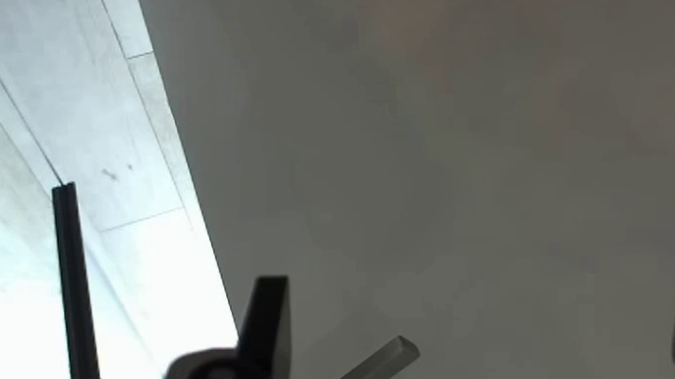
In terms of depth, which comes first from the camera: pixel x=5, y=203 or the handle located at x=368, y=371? The handle located at x=368, y=371
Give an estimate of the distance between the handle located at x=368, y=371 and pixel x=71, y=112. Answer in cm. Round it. 119 centimeters
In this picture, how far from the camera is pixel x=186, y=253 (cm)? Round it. 184 centimeters
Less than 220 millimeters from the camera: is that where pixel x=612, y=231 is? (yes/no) No
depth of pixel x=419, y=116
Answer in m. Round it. 0.53 meters
